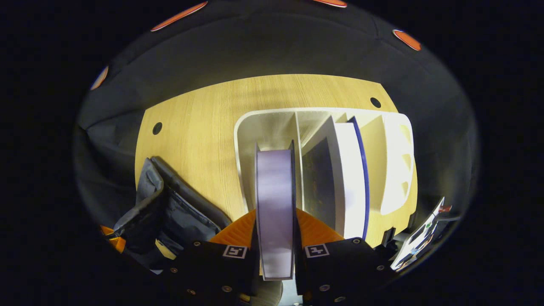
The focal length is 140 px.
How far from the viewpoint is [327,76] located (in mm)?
409

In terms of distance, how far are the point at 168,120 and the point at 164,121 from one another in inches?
0.84

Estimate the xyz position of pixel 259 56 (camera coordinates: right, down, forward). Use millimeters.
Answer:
(-38, -319, 282)

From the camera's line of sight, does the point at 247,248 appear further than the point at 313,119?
No

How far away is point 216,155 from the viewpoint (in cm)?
36.5

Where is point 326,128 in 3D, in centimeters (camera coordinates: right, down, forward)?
(6.5, -3.9, 15.5)

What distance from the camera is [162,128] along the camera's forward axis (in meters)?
0.392

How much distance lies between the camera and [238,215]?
33.1 centimetres

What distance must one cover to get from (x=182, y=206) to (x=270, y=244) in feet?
1.030

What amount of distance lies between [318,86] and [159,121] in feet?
2.089

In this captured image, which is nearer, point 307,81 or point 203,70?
point 203,70

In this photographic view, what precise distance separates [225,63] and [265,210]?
0.430m

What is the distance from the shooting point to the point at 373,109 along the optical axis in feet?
1.254

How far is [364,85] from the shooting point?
402mm

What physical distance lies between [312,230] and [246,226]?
0.058 m

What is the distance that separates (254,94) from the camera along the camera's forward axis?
402 millimetres

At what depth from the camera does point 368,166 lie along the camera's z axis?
0.236 metres

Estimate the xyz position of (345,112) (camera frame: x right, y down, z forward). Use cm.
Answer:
(11.5, -7.9, 18.3)

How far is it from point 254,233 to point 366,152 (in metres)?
0.270

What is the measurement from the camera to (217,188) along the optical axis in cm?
34.7

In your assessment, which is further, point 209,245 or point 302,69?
point 302,69

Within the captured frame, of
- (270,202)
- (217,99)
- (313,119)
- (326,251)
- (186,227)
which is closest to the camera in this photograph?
(326,251)

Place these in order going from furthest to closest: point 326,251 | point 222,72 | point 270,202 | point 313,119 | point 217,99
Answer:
point 217,99 → point 222,72 → point 313,119 → point 270,202 → point 326,251
